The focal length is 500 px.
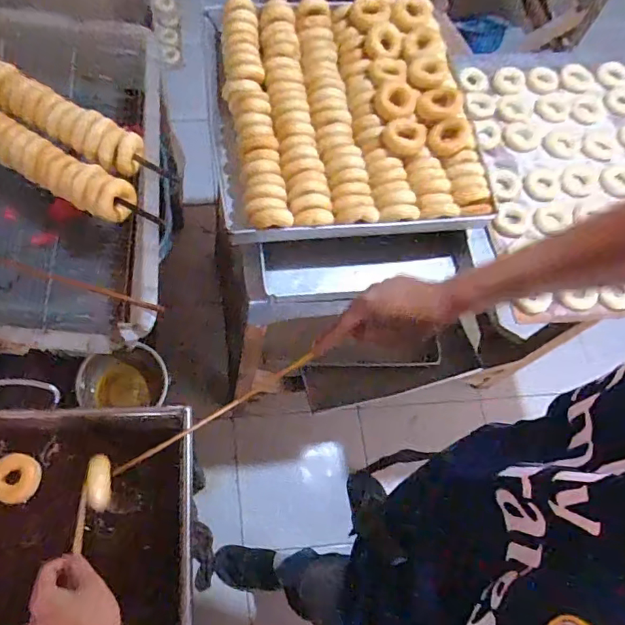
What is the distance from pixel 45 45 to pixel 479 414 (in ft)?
5.04

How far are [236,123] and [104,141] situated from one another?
0.24 m

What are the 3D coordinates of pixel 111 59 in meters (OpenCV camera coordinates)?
(-0.394, -0.483, 0.961)

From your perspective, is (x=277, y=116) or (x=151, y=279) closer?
(x=151, y=279)

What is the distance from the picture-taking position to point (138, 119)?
1.01m

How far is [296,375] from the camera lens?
142.0 cm

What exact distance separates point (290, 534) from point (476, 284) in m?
1.12

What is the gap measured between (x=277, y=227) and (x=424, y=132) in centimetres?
32.5

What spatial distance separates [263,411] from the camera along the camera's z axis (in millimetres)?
1538

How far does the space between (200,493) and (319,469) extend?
1.210 feet

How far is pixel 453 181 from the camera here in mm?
947

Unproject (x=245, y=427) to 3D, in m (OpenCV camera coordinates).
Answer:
(-0.214, 0.359, 1.506)

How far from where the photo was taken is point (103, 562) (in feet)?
2.09

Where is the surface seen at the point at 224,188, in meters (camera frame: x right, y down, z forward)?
(-0.172, -0.226, 0.939)

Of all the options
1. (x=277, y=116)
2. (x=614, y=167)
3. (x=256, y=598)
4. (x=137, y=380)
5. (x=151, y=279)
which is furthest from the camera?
(x=256, y=598)

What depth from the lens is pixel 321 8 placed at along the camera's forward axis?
1.06 meters

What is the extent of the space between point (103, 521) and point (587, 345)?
147.9 centimetres

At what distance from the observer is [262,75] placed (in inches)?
38.45

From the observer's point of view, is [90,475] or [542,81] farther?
[542,81]

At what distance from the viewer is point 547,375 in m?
1.69

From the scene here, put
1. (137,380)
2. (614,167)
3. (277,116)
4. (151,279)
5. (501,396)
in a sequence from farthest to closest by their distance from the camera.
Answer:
(501,396) → (614,167) → (137,380) → (277,116) → (151,279)

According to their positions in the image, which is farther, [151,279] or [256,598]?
[256,598]

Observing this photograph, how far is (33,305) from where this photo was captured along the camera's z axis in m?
0.80
